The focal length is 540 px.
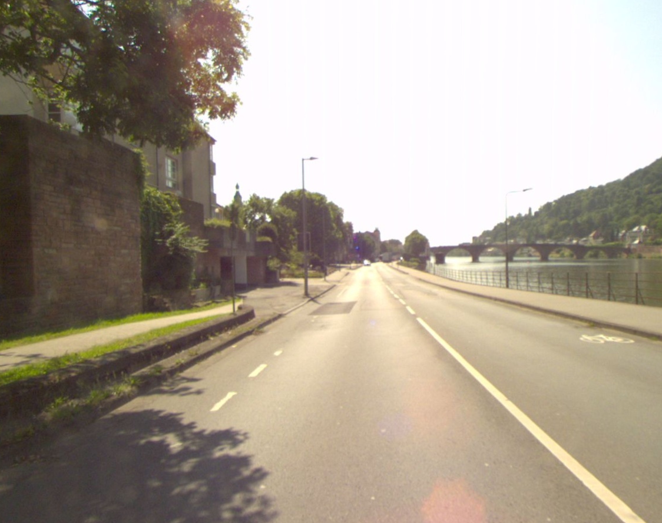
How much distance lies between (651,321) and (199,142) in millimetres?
11807

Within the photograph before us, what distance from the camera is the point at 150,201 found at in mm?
21471

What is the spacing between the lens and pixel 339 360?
9.69 metres

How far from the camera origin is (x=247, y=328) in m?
15.3

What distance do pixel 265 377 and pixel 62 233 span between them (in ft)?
27.2

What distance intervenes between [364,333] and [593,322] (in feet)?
20.7

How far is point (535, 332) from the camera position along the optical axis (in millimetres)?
13235

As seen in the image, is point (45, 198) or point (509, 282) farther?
point (509, 282)

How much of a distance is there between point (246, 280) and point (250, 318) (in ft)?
79.7

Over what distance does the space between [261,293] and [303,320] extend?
1805 cm

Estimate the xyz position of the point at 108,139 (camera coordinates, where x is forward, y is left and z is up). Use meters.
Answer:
(6.62, 2.64, 1.44)

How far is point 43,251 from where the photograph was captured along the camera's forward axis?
43.4ft

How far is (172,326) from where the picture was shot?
48.6 ft

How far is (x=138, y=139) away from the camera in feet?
22.0

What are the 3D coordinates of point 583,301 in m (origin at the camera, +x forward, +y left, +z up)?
(19.98, -9.74, -1.53)

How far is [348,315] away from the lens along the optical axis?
61.2ft

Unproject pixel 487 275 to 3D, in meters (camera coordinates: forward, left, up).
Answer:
(38.68, -11.63, -1.08)

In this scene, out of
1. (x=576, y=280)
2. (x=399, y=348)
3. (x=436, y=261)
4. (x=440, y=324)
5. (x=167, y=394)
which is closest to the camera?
(x=167, y=394)

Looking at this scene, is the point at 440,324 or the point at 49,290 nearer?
the point at 49,290

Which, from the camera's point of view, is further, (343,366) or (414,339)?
(414,339)

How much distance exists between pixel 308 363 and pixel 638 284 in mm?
12434

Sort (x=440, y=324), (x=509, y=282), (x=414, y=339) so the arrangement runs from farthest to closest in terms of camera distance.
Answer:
(x=509, y=282) → (x=440, y=324) → (x=414, y=339)

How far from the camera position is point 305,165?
32.2 metres
